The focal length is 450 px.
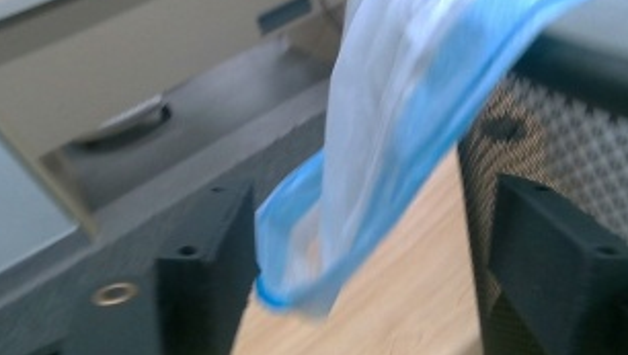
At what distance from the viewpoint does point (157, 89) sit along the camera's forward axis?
1.370 meters

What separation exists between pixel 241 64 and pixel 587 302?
2.172 m

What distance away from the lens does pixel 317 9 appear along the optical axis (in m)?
1.554

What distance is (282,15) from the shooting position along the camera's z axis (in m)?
1.489

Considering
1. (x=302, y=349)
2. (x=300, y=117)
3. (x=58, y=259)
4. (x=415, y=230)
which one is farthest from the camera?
(x=300, y=117)

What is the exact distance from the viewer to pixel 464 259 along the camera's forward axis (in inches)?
14.09

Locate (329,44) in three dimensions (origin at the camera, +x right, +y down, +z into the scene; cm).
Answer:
(6.5, -55.9, 187.6)

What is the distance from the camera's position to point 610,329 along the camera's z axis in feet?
0.223

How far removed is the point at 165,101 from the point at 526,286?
6.899 feet

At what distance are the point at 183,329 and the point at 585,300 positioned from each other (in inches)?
2.56

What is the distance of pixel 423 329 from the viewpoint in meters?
0.321

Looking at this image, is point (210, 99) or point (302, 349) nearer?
point (302, 349)

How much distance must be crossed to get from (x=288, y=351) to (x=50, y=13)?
1.147 metres

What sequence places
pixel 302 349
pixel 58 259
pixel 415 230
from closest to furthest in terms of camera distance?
pixel 302 349, pixel 415 230, pixel 58 259

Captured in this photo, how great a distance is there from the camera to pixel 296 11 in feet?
4.952

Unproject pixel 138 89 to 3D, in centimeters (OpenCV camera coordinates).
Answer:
(-52.0, -26.2, 133.8)

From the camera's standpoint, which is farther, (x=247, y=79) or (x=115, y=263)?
(x=247, y=79)

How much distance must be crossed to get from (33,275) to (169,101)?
3.091 ft

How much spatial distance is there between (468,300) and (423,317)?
1.44 inches

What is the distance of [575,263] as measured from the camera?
0.225 ft

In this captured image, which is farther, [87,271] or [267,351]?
[87,271]

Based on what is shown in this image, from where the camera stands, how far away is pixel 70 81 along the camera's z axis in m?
1.224

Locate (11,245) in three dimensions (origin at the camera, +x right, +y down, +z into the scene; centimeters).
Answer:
(-86.5, 19.4, 129.0)
